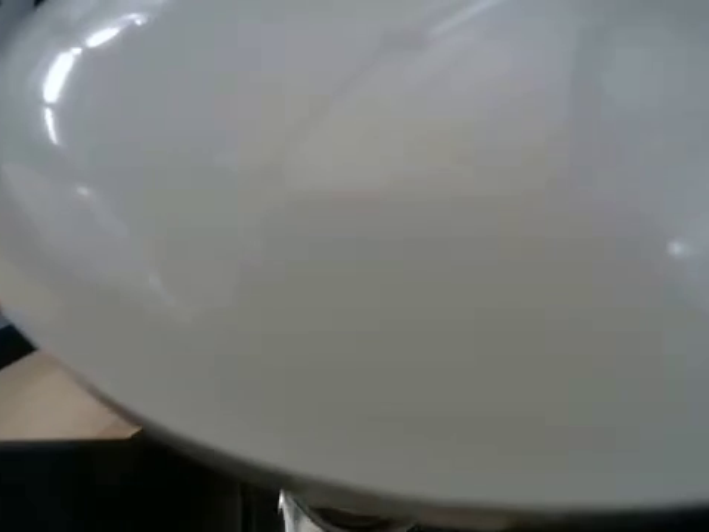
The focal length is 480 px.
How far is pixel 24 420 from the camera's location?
1.284ft

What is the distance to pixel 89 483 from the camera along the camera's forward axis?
1.36 inches

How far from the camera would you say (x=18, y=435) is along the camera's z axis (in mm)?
379

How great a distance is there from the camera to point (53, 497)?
0.114 feet
